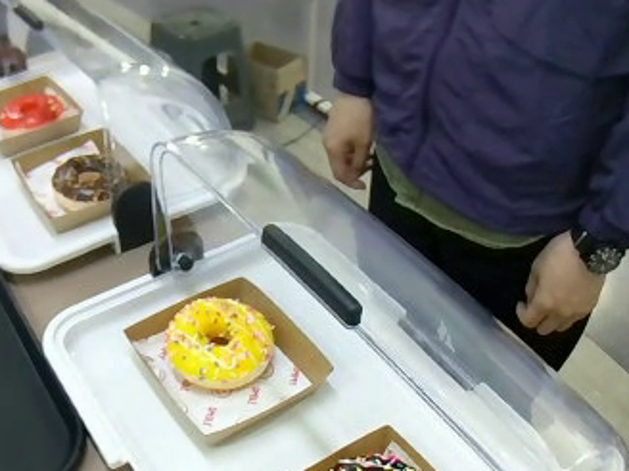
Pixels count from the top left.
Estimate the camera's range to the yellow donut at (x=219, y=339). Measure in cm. approximately 59.3 centimetres
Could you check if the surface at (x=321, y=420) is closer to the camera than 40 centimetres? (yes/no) no
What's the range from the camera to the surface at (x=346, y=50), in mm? approximately 847 millimetres
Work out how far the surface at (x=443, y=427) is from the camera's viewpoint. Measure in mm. approximately 562 millimetres
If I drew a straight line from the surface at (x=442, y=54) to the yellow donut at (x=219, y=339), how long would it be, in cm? approximately 37.0 centimetres
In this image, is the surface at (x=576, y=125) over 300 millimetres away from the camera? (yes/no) yes
